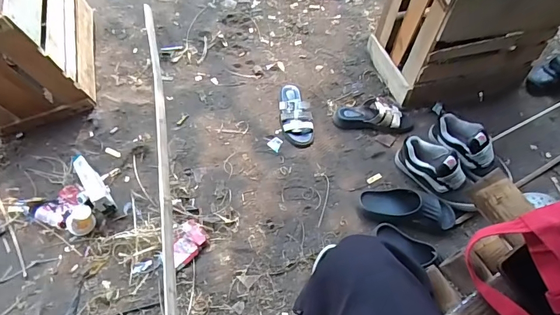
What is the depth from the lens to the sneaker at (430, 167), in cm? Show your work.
Edges: (401, 147), (465, 182)
Physical size across the view: about 21.7 cm
Apparent size = sqrt((465 - 401)^2 + (182 - 147)^2) = 73 px
Focal length: about 400 px
Depth = focal length * physical size / apparent size = 400 * 21.7 / 73 = 118.9 cm
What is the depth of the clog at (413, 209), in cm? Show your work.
Edges: (359, 201), (454, 213)
Physical size across the view: about 26.9 cm
Apparent size = sqrt((454 - 359)^2 + (213 - 201)^2) = 96 px
Depth = focal length * physical size / apparent size = 400 * 26.9 / 96 = 112.1 cm
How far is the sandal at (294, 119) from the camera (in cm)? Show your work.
Edges: (292, 84), (299, 148)
Physical size across the view: about 21.0 cm
Apparent size = sqrt((299 - 292)^2 + (148 - 84)^2) = 64 px
Depth = focal length * physical size / apparent size = 400 * 21.0 / 64 = 131.2 cm
